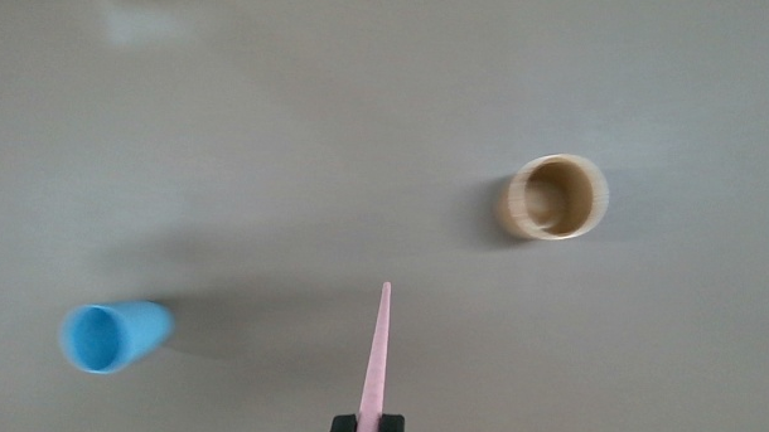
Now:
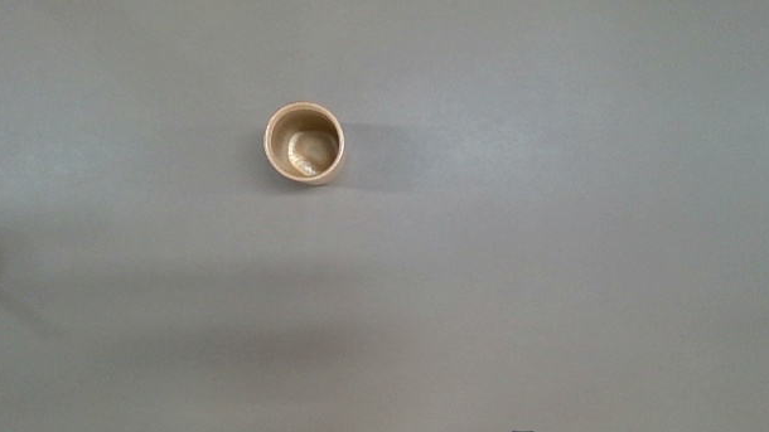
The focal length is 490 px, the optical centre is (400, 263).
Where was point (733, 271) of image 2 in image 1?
out of view
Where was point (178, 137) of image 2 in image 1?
[387, 199]
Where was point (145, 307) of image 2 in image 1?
[355, 376]
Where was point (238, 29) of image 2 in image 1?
[448, 83]
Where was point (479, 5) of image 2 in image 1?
[715, 28]
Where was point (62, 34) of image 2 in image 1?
[275, 108]
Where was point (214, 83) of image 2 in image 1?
[424, 141]
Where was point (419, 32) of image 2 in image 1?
[645, 65]
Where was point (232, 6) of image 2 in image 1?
[441, 61]
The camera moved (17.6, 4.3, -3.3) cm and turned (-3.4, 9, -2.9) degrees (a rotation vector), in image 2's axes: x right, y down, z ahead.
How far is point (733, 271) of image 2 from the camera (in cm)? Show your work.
In image 1: out of view, so can't triangulate
Estimated depth ~ 66.1 cm
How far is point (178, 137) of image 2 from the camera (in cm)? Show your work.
In image 1: (387, 199)
Lens distortion: small
With the camera's turn undone = (387, 199) rotated by (3.4, -9, 2.9) degrees = (313, 165)
Disparity in x = 313 - 178 = 135 px
Pixels from centre = 313 - 400 = -87 px
Depth = (focal length * move right - pixels from centre * move ahead) / disparity = (490 * 17.6 - (-87) * (-3.3)) / 135 = (8624 - 287.1) / 135 = 8336.9 / 135 = 61.8 cm
